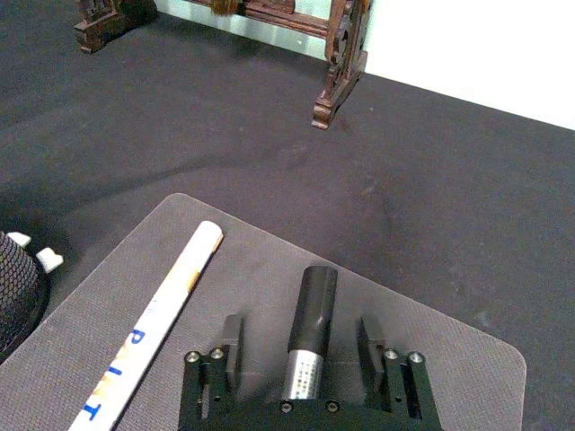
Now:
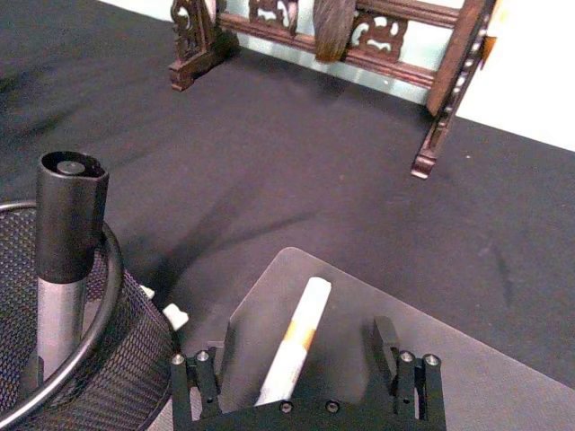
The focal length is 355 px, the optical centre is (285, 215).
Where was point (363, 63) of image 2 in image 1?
[262, 16]
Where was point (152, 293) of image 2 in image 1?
[27, 239]
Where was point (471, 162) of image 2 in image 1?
[371, 114]
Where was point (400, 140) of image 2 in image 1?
[305, 95]
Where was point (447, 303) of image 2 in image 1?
[328, 239]
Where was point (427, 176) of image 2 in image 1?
[327, 126]
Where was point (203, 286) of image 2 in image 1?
[83, 232]
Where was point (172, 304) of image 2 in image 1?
[47, 248]
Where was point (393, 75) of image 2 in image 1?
[292, 27]
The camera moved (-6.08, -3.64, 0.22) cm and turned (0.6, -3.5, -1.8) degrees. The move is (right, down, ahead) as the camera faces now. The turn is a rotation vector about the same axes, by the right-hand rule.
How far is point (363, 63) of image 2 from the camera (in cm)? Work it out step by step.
Match in image 1: (262, 16)
Lens distortion: small
Without the rotation = (262, 16) rotated by (-0.6, 3.5, 1.8) degrees = (290, 21)
Shift in x = 290 - 363 = -73 px
Pixels from centre = 290 - 285 = 5 px
Depth = (focal length * move right - pixels from centre * move ahead) / shift = (355 * (-6.08) - 5 * 0.22) / (-73) = (-2158.4 - 1.1) / (-73) = -2159.5 / (-73) = 29.6 cm
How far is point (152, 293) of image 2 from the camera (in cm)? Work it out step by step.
Match in image 1: (27, 239)
Lens distortion: small
Without the rotation = (27, 239) rotated by (-0.6, 3.5, 1.8) degrees = (58, 234)
Shift in x = 58 - 152 = -94 px
Pixels from centre = 58 - 285 = -227 px
Depth = (focal length * move right - pixels from centre * move ahead) / shift = (355 * (-6.08) - (-227) * 0.22) / (-94) = (-2158.4 - (-49.94)) / (-94) = -2108.46 / (-94) = 22.4 cm
